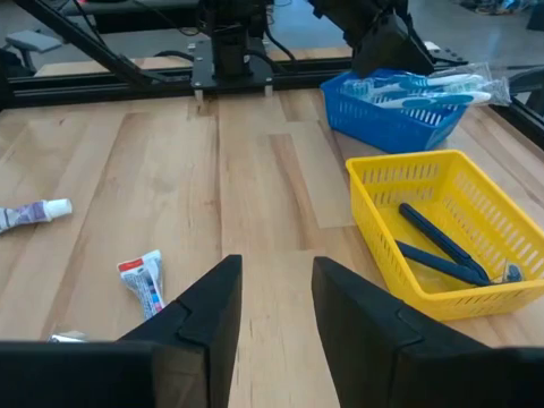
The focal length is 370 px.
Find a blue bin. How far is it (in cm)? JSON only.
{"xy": [402, 130], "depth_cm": 40.9}
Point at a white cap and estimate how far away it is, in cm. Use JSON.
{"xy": [57, 207], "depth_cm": 35.7}
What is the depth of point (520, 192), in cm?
38.2
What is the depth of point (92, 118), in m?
0.527
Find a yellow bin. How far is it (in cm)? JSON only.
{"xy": [435, 180], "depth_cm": 35.5}
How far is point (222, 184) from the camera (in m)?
0.403
